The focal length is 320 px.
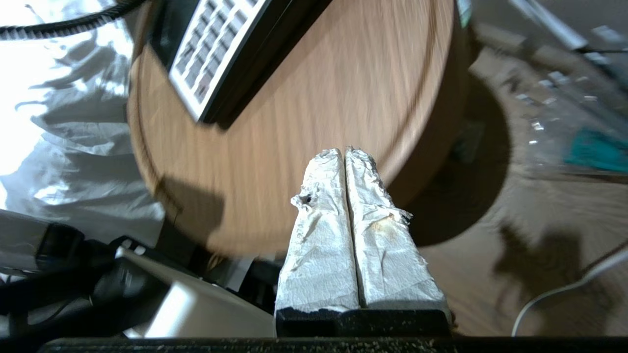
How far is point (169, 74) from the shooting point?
0.33 meters

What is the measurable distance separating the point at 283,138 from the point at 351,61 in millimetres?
87

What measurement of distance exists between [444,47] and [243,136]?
19.2 centimetres

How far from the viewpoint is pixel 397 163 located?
0.23 meters

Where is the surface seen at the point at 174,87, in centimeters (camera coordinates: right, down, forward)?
(-14.2, -9.5, 32.2)

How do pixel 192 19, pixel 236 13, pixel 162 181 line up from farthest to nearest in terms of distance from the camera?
pixel 162 181 > pixel 192 19 > pixel 236 13

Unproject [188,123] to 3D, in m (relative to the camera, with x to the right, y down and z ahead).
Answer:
(-0.140, -0.062, 0.354)

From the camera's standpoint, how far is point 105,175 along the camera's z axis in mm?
660

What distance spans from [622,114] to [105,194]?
0.97 meters

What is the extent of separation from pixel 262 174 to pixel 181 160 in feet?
0.41

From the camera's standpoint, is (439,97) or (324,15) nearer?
(439,97)

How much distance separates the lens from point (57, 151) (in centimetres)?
58.2

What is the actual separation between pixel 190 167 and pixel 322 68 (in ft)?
0.62

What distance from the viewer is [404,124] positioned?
22.4cm

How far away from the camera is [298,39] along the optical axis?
0.28m

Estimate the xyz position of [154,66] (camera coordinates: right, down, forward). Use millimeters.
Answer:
(-192, -137, 379)

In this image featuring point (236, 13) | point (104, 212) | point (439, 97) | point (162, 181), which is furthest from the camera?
point (104, 212)

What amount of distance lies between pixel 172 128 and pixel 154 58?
79 millimetres

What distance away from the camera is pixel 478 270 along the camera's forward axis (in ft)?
2.47

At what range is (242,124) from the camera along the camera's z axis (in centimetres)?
31.1

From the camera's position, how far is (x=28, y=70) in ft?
1.62

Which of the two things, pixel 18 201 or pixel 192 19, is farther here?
pixel 18 201

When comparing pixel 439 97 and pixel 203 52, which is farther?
pixel 203 52
